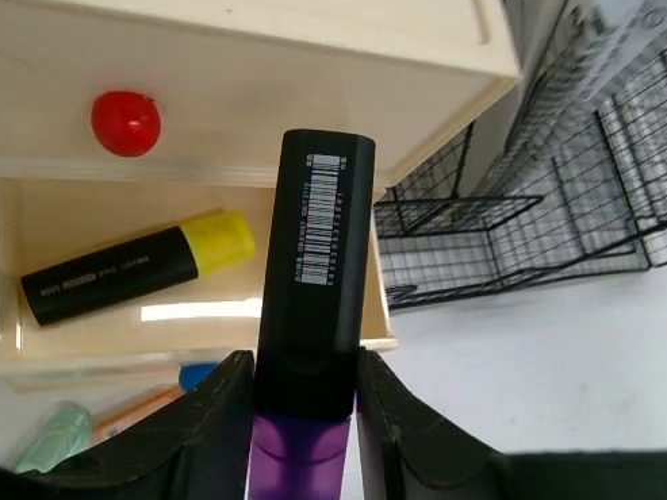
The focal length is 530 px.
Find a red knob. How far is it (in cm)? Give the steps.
Location: (125, 116)
Edges: (91, 123), (160, 123)
Span in the image = 160 - 91 = 69 px
True span ≈ 1.8 cm
Depth = focal length × true span / span in the image = 530 × 1.8 / 69 = 13.8 cm
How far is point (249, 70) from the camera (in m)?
0.143
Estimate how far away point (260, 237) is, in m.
0.278
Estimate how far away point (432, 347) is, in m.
0.419
